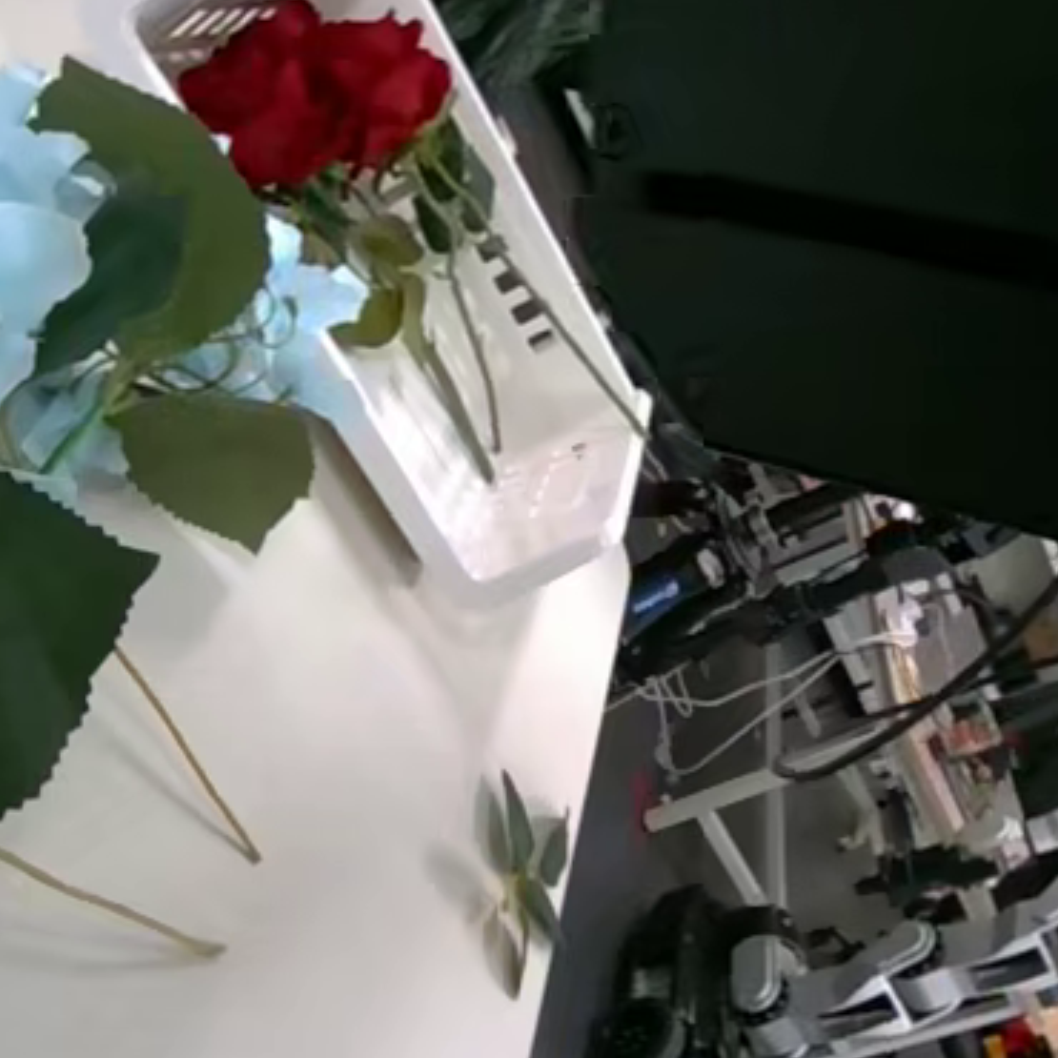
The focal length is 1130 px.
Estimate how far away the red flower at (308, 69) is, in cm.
60.1
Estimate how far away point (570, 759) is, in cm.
76.6
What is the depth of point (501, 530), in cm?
72.2
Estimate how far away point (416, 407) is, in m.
0.720
